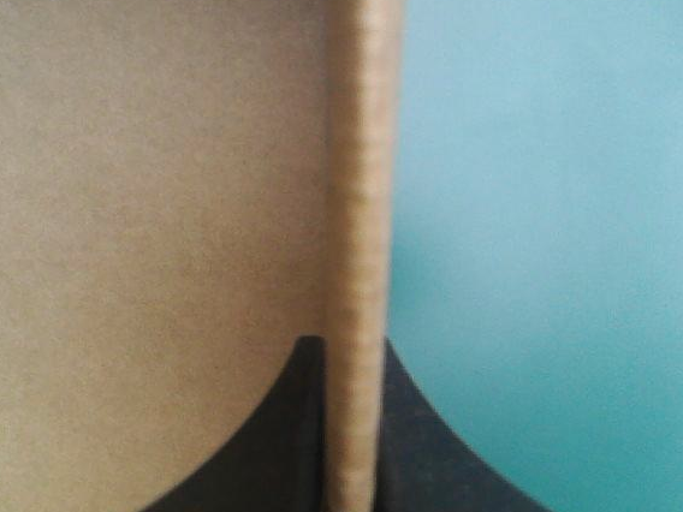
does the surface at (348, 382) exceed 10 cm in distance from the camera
no

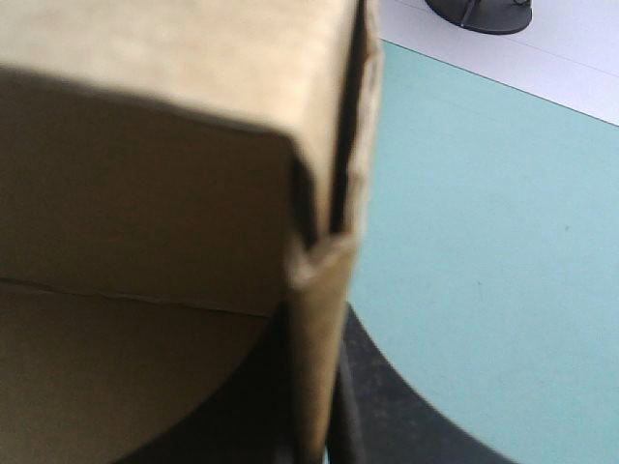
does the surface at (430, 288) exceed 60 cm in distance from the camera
no

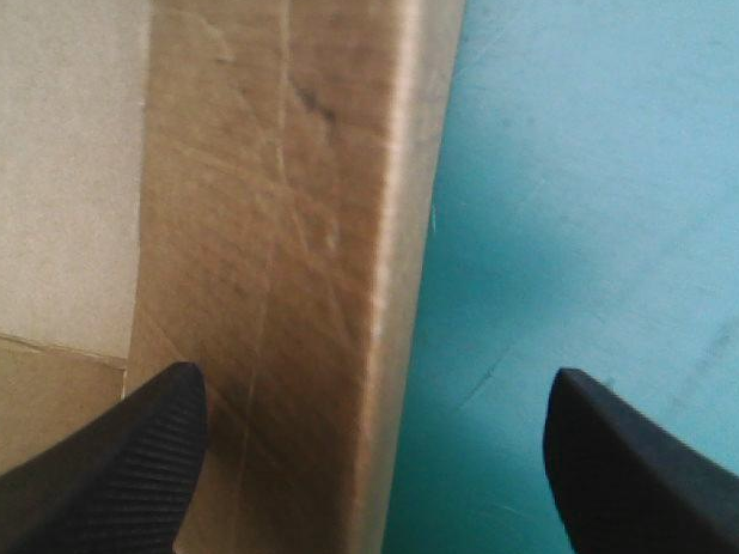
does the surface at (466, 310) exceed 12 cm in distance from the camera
yes

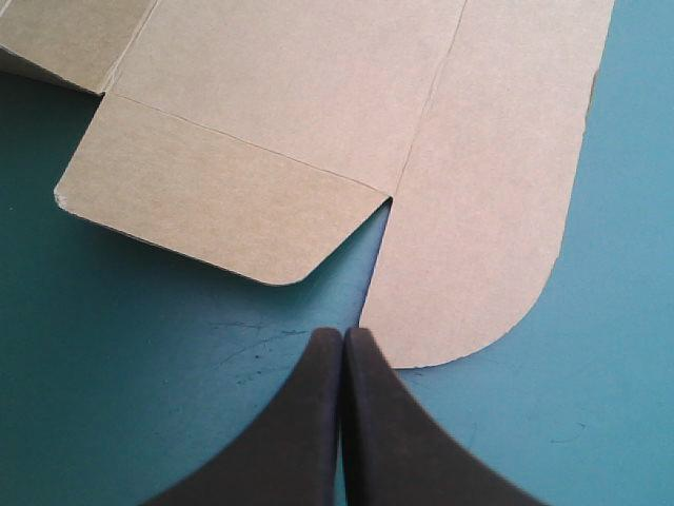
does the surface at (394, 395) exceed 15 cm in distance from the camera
no

